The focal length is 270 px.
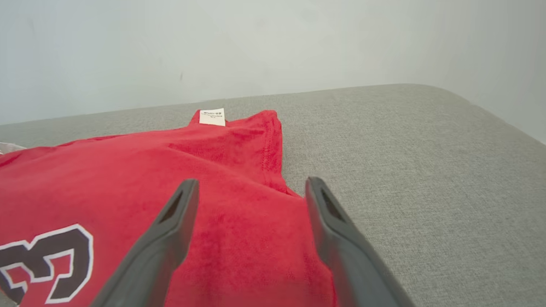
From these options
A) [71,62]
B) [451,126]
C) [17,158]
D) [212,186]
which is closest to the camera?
[212,186]

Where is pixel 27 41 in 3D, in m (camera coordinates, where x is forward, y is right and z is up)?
(0.529, -0.507, 0.232)

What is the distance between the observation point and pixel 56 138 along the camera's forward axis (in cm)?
34.1

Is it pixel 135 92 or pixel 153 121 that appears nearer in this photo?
pixel 153 121

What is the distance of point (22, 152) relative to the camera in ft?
0.764

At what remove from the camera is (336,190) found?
232 mm

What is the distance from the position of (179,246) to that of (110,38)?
0.608m

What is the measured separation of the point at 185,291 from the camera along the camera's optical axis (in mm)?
135

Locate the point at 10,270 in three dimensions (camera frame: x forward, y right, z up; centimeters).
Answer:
(14.6, -16.3, -7.2)

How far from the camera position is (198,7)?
531 millimetres

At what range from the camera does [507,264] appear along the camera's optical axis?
6.85 inches

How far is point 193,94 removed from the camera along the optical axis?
610 mm

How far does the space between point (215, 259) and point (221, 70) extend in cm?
51.0

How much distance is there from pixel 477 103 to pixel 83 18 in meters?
0.885

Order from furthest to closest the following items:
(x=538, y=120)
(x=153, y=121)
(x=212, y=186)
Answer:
(x=538, y=120)
(x=153, y=121)
(x=212, y=186)

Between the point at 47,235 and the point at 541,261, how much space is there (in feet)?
1.067

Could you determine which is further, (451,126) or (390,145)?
(451,126)

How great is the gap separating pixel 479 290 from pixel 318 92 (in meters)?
0.350

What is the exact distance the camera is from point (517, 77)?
0.635m

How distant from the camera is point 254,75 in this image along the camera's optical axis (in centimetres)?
60.0

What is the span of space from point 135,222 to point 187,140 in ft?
0.293

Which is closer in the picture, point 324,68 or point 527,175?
point 527,175

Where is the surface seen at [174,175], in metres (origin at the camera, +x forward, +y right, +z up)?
(0.178, -0.067, -0.015)
